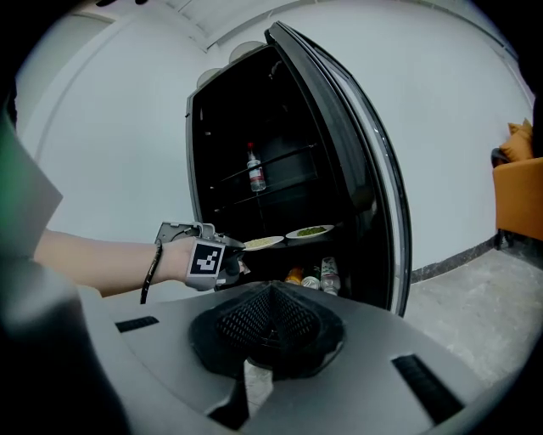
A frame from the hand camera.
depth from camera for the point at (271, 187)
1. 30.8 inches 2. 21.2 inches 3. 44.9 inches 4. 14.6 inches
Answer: 2
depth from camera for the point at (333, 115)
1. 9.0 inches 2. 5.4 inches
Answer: 2
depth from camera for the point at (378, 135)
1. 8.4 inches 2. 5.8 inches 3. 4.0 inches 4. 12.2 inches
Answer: 4
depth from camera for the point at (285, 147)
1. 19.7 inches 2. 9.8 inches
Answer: 1
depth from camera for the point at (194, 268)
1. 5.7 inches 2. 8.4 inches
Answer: 1
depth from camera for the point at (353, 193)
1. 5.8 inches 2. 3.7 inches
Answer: 1
